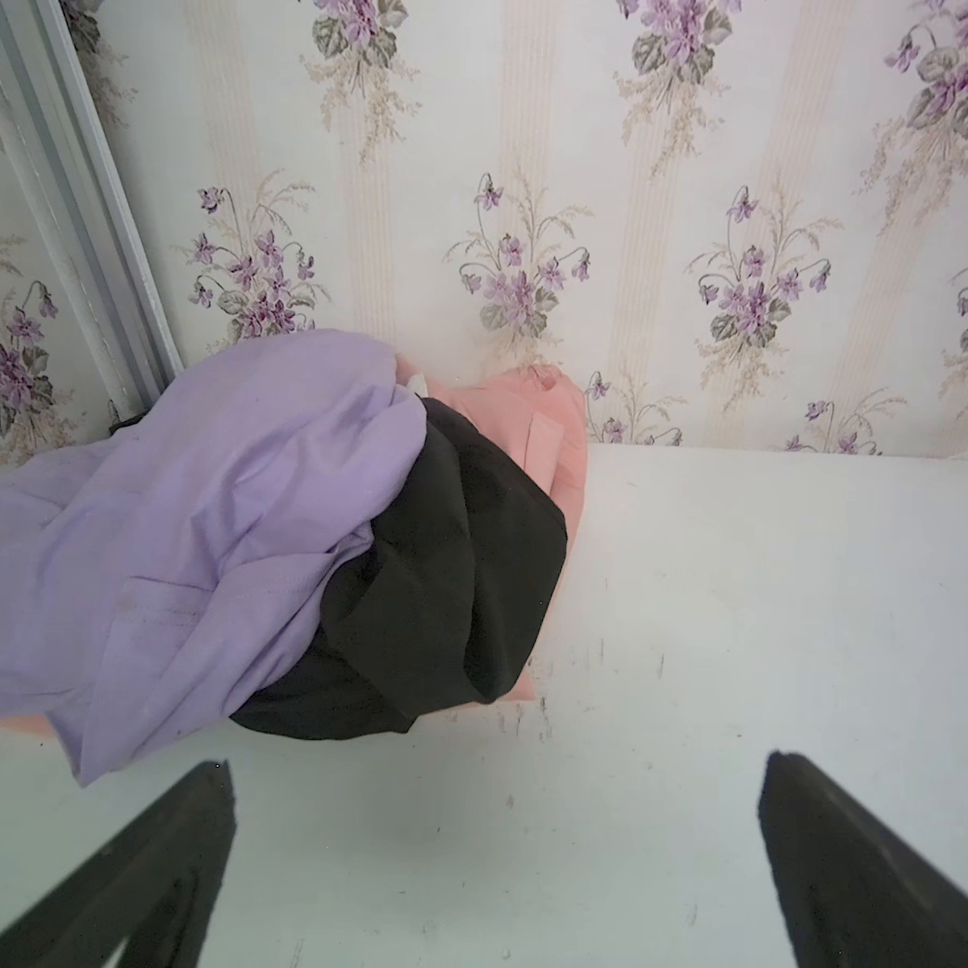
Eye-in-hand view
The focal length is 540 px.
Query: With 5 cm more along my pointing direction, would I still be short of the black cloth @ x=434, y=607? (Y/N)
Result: Y
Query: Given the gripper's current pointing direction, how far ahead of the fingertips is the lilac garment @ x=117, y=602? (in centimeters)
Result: 15.5
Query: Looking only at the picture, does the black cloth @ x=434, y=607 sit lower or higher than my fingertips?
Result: higher
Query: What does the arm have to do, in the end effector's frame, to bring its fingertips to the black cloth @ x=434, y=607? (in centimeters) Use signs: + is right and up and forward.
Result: -2.8, -6.8, 13.0
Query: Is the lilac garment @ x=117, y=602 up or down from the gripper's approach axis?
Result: down
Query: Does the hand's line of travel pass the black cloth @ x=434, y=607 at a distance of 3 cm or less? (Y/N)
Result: N
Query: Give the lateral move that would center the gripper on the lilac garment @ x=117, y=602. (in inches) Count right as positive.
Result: -7.4
